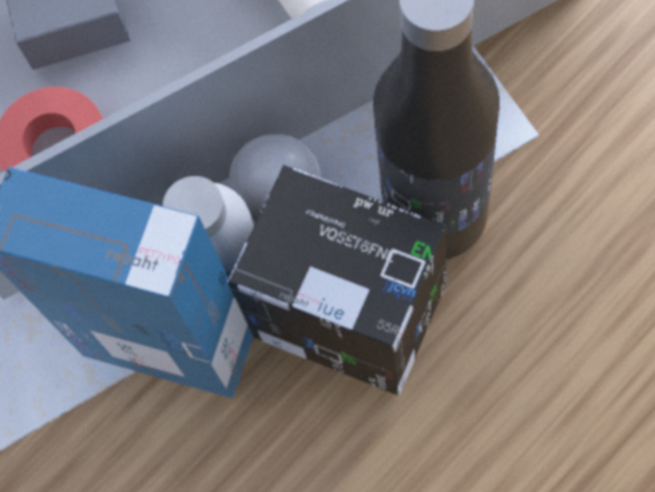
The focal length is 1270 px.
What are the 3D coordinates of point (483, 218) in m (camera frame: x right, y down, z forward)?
(0.085, -0.015, 0.698)

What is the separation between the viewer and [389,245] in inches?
24.42

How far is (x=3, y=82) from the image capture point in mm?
778

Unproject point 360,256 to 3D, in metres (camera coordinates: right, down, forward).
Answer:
(0.016, 0.005, 0.619)

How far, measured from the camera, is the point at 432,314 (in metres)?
0.702

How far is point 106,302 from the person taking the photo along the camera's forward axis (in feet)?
1.885

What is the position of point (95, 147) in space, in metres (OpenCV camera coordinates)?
(-0.117, -0.050, 0.641)

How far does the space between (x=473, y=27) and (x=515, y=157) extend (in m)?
0.080

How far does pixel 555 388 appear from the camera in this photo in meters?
0.692

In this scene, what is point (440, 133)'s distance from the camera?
577 mm

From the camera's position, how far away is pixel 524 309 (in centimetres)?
70.8

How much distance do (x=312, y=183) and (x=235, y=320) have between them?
0.084 m

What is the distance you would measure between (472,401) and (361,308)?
0.385 ft

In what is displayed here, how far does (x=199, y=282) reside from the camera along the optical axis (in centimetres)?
57.2

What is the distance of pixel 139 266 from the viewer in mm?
538

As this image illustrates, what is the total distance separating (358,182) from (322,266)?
131 millimetres
